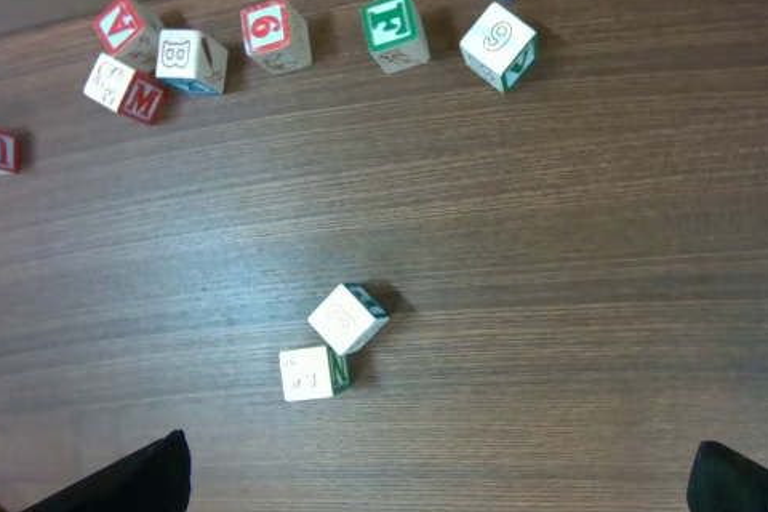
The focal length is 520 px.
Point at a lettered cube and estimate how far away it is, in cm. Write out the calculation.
Pixel: (392, 26)
Endpoints: (366, 42), (421, 24)
Size in the image = sqrt((421 - 366)**2 + (42 - 24)**2) = 58 px
Physical size ~ 3.3 cm
Distance = focal length * physical size / size in the image = 520 * 3.3 / 58 = 29.6 cm
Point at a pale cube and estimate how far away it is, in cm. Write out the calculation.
Pixel: (276, 31)
Endpoints: (245, 44), (307, 29)
Size in the image = sqrt((307 - 245)**2 + (44 - 29)**2) = 64 px
Physical size ~ 3.9 cm
Distance = focal length * physical size / size in the image = 520 * 3.9 / 64 = 31.7 cm
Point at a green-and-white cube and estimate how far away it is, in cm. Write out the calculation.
Pixel: (314, 370)
Endpoints: (281, 377), (346, 368)
Size in the image = sqrt((346 - 281)**2 + (377 - 368)**2) = 66 px
Physical size ~ 3.7 cm
Distance = focal length * physical size / size in the image = 520 * 3.7 / 66 = 29.2 cm
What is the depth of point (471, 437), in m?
0.31
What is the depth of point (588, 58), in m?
0.30
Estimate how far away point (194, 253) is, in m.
0.35
